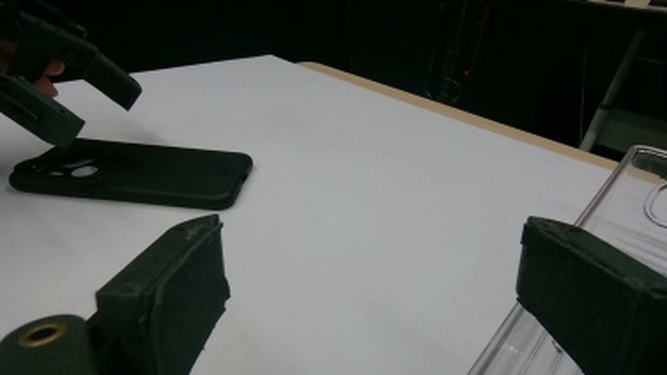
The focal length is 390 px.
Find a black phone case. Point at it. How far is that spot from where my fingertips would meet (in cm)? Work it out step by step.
Where the fingertips would meet: at (369, 234), depth ≈ 11.2 cm
Black phone case: at (168, 176), depth ≈ 29.2 cm
Forward = object depth - fingertip depth = 29.2 - 11.2 = 18.0 cm
Right of the fingertips ≈ -13.8 cm
Down from the fingertips ≈ -3.4 cm
Straight-line distance = √(forward² + right² + down²) = √(18.0² + (-13.8)² + (-3.4)²) = 22.9 cm
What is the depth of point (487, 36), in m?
1.861
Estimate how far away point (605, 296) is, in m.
0.071
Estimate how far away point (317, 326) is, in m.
0.200
